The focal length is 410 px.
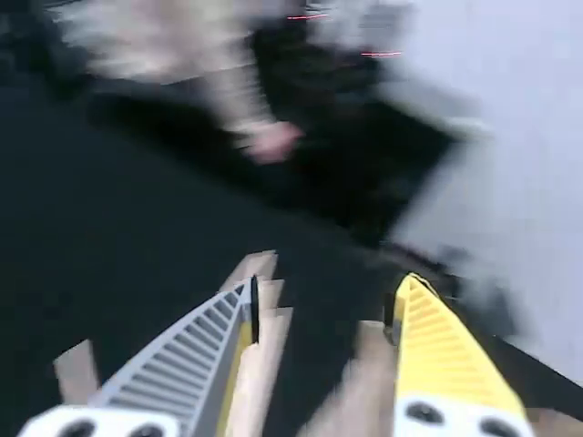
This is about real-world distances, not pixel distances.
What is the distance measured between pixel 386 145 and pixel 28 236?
1.390 metres

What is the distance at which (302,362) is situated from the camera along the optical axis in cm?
37.8

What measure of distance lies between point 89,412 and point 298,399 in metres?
0.302

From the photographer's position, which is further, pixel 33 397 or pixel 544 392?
pixel 544 392

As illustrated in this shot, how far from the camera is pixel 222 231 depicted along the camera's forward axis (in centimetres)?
48.0

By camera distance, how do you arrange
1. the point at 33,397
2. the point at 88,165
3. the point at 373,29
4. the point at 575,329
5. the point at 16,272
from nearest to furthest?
the point at 33,397, the point at 16,272, the point at 88,165, the point at 575,329, the point at 373,29

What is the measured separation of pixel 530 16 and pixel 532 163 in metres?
0.528

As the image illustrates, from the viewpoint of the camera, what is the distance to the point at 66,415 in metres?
0.071

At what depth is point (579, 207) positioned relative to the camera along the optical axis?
1216 millimetres

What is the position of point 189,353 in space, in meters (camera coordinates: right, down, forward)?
(-0.023, 0.030, 0.093)

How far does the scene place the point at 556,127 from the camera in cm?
145.8

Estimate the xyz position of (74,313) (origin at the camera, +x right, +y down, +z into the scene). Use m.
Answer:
(-0.170, 0.075, 0.325)

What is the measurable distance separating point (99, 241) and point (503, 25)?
1682 mm

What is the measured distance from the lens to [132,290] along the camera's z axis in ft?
1.194

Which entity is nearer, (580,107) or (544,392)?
(544,392)

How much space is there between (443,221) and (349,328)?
153.7 cm

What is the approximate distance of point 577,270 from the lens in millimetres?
1117

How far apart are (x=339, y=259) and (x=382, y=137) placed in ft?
3.633

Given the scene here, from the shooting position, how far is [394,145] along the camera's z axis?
159.8 centimetres

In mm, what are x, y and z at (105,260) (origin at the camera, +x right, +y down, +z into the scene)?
(-170, 39, 378)

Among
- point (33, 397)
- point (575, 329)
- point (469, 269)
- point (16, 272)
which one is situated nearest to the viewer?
point (33, 397)

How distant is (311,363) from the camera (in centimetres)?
38.1

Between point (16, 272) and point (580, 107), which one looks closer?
point (16, 272)
